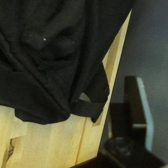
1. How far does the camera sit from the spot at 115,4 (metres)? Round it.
0.43 metres
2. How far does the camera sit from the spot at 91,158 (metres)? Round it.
0.65 metres
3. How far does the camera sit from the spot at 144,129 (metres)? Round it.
0.11 metres
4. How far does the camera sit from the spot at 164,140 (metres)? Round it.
0.77 metres
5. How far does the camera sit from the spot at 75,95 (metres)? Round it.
0.42 metres
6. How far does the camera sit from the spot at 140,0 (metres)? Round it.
0.79 metres
